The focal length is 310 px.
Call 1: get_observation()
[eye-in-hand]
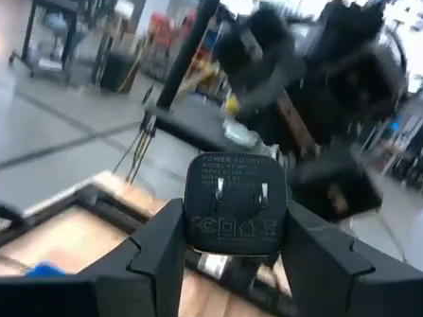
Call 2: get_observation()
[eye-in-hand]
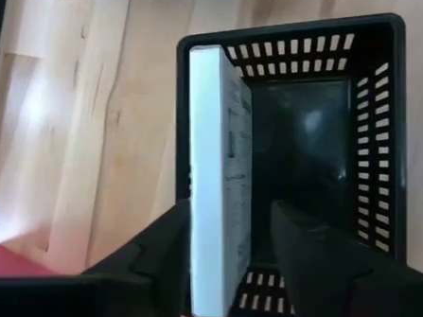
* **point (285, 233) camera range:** 91 millimeters
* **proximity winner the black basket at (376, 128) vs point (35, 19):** the black basket at (376, 128)
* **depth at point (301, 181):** 201 millimeters
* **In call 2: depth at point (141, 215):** 234 millimeters
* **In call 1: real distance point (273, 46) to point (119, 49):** 4214 millimeters
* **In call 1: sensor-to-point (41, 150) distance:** 2336 millimeters
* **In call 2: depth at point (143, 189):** 234 millimeters
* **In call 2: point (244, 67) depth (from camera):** 188 millimeters
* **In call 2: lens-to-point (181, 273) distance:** 83 millimeters
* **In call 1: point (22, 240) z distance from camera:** 489 millimeters
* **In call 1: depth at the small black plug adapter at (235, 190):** 101 millimeters
